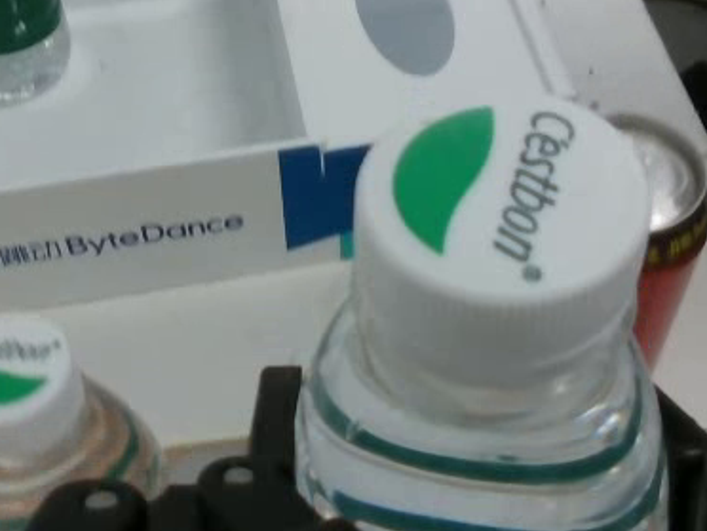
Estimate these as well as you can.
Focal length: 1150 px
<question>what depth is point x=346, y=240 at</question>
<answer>50.2 cm from the camera.</answer>
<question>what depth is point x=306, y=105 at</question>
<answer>47.2 cm from the camera.</answer>
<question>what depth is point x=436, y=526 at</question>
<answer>16.1 cm from the camera.</answer>
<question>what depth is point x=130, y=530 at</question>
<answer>13.5 cm from the camera.</answer>
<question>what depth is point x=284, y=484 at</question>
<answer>14.3 cm from the camera.</answer>
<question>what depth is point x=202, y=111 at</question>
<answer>56.4 cm from the camera.</answer>
